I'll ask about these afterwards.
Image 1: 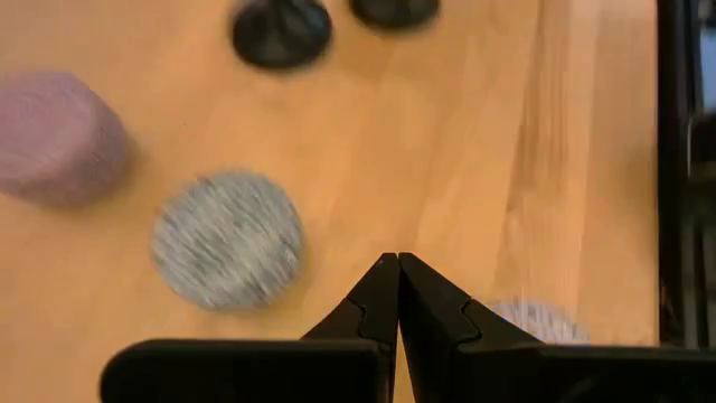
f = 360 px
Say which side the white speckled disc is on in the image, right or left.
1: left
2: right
1
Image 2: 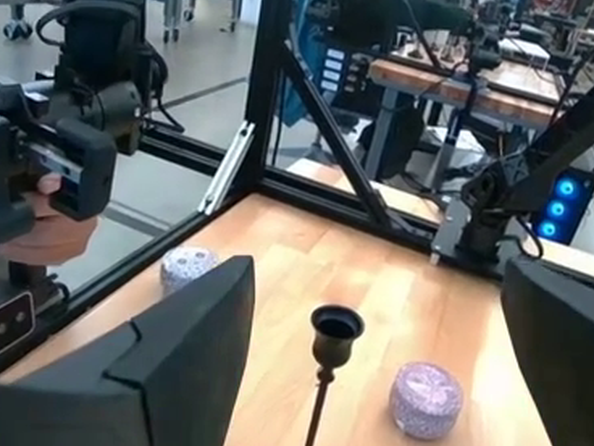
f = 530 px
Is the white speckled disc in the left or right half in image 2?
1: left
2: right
2
